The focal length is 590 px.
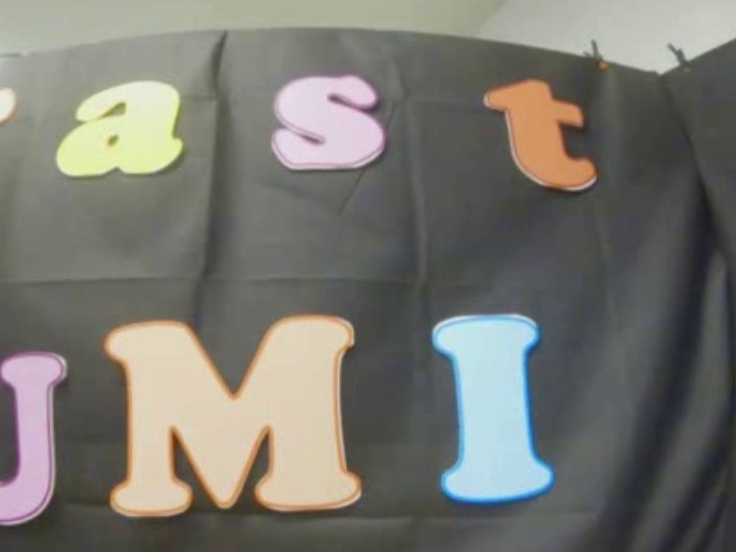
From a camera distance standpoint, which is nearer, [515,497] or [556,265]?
[515,497]

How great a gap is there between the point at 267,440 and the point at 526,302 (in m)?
0.510

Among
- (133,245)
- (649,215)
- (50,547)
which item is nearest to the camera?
(50,547)

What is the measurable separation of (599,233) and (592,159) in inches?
7.94

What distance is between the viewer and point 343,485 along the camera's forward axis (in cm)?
82.2

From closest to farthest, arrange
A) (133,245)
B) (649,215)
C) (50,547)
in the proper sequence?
1. (50,547)
2. (133,245)
3. (649,215)

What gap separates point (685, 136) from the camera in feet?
3.893

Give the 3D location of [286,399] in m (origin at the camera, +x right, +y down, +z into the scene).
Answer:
(-0.124, 0.214, 0.864)

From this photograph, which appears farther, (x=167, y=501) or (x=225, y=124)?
(x=225, y=124)

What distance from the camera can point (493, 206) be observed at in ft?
3.423

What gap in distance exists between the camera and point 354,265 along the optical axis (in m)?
0.965

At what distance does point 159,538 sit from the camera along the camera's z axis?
29.57 inches

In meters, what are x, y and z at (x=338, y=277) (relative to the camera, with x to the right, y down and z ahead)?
(-0.047, 0.003, 0.951)

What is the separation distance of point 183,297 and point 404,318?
0.359m

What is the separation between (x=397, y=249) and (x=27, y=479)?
0.752 meters

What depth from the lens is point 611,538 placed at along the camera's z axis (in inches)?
31.86

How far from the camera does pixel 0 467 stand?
748 millimetres

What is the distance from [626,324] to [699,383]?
0.189m

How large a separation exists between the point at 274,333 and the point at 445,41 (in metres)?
0.832

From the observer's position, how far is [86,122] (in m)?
0.994

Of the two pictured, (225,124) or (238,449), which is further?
(225,124)

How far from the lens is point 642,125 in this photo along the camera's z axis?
3.915ft

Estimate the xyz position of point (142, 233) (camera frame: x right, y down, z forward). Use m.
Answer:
(-0.374, -0.095, 0.930)
